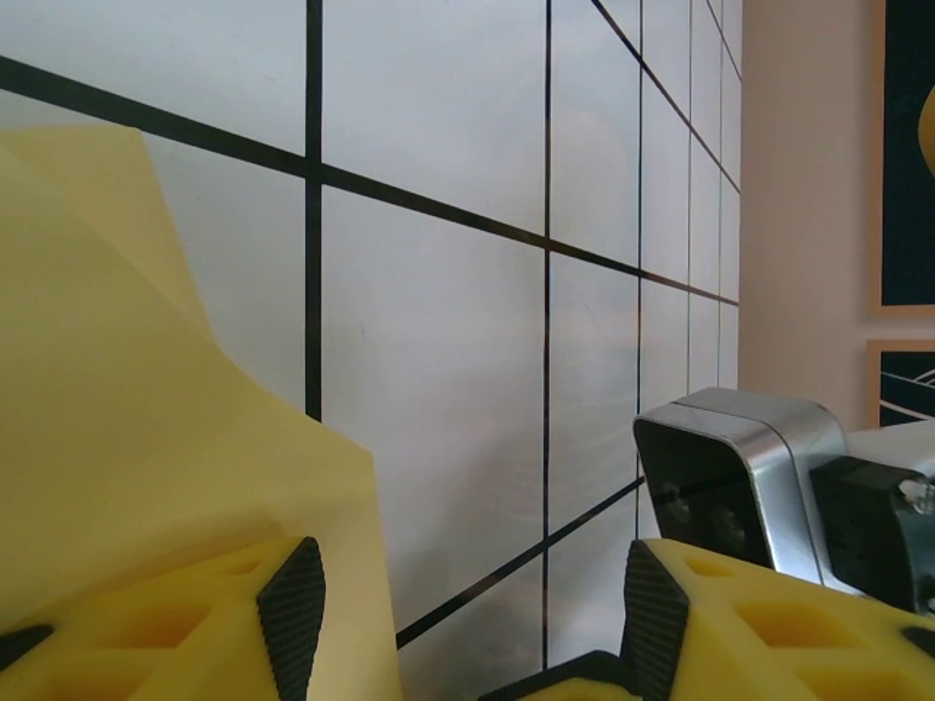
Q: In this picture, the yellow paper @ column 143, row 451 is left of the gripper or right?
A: left
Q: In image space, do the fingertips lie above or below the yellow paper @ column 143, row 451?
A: below
